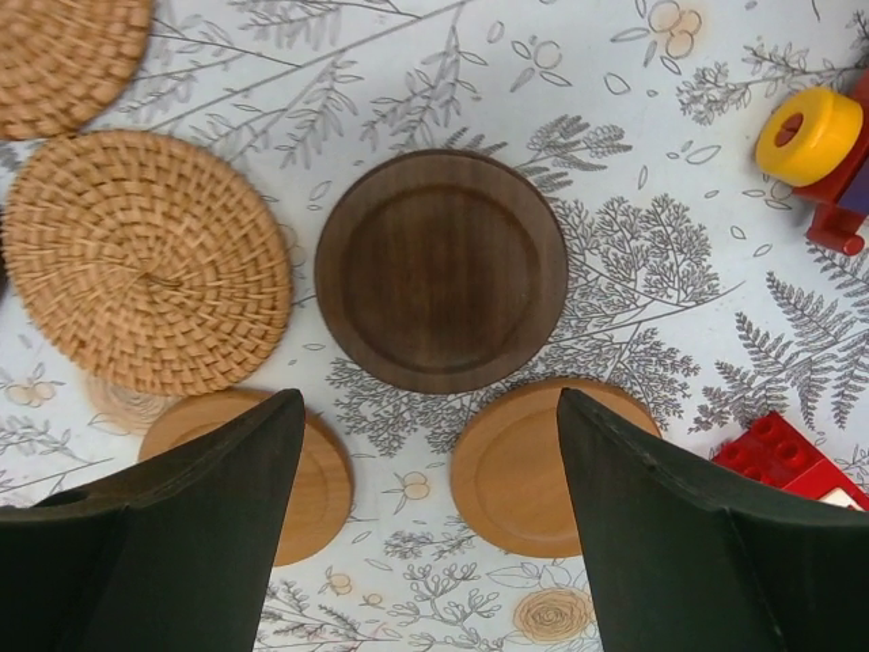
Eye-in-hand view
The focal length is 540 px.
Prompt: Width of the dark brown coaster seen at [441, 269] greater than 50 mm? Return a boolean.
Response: True

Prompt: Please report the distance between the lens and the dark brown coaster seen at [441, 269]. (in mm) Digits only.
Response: 187

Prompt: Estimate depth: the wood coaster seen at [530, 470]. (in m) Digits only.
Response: 0.224

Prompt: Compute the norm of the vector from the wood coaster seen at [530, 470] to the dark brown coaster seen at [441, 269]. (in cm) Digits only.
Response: 9.6

